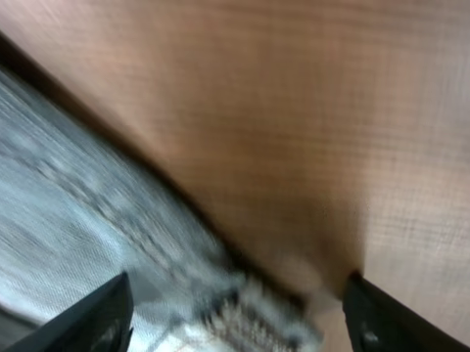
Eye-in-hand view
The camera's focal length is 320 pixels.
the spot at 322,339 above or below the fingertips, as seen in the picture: below
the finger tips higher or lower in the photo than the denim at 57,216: lower
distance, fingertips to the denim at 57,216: 2.2in
